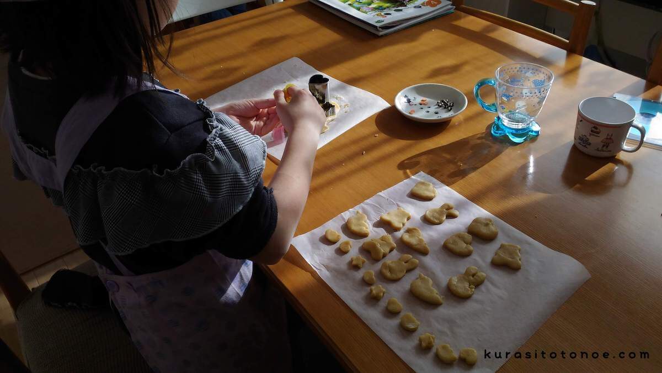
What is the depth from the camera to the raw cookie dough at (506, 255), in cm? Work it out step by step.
Opposite edges: (491, 260), (521, 260)
Actual size across the view ≈ 4.5 cm
Size in the image = 521 − 491 = 30 px
Focal length ≈ 480 px
Distance from the camera = focal length × actual size ÷ size in the image = 480 × 4.5 ÷ 30 = 72.0 cm
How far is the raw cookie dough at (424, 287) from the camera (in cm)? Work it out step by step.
Opposite edges: (414, 279), (440, 305)
Actual size across the view ≈ 5.1 cm
Size in the image = √((440 − 414)² + (305 − 279)²) = 37 px
Distance from the camera = focal length × actual size ÷ size in the image = 480 × 5.1 ÷ 37 = 66.2 cm
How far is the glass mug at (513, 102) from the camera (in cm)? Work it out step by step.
Opposite edges: (473, 89), (550, 89)
Actual size across the view ≈ 15.1 cm
Size in the image = 550 − 473 = 77 px
Distance from the camera = focal length × actual size ÷ size in the image = 480 × 15.1 ÷ 77 = 94.1 cm
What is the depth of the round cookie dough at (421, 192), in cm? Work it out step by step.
Opposite edges: (409, 191), (436, 191)
Actual size across the view ≈ 4.7 cm
Size in the image = 436 − 409 = 27 px
Distance from the camera = focal length × actual size ÷ size in the image = 480 × 4.7 ÷ 27 = 83.6 cm
